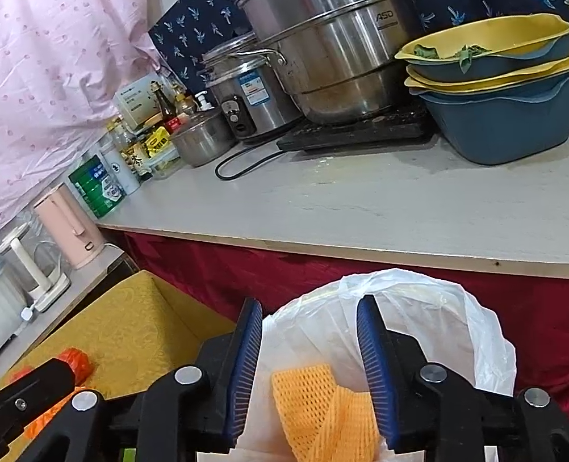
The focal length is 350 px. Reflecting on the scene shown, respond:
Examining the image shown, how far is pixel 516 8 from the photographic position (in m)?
0.444

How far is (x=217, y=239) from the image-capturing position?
20.70 inches

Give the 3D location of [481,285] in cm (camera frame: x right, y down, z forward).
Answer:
(17.8, 5.1, 28.2)

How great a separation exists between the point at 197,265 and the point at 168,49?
0.896 metres

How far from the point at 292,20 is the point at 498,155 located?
337mm

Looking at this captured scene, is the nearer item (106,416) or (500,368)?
(106,416)

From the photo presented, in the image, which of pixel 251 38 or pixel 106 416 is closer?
pixel 106 416

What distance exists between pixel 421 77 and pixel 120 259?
82.3 centimetres

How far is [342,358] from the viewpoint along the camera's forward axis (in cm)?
36.4

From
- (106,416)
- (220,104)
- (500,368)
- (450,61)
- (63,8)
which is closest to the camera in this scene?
(106,416)

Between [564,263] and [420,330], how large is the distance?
14.4 centimetres

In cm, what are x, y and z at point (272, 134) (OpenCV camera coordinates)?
(-3.0, -22.4, 80.4)

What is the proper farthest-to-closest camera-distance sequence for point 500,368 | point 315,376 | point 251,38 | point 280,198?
1. point 251,38
2. point 280,198
3. point 315,376
4. point 500,368

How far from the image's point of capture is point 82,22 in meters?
0.963

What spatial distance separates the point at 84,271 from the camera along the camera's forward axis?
91.3 cm

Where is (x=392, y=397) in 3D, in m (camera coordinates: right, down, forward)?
(0.024, 0.038, 0.072)

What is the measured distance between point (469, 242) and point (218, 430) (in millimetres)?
280

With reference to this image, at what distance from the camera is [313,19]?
0.425 m

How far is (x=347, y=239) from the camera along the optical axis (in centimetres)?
36.9

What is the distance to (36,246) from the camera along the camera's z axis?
935 mm

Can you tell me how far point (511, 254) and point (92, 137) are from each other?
1.324 meters

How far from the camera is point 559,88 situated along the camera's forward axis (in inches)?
9.97

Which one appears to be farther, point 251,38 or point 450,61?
point 251,38
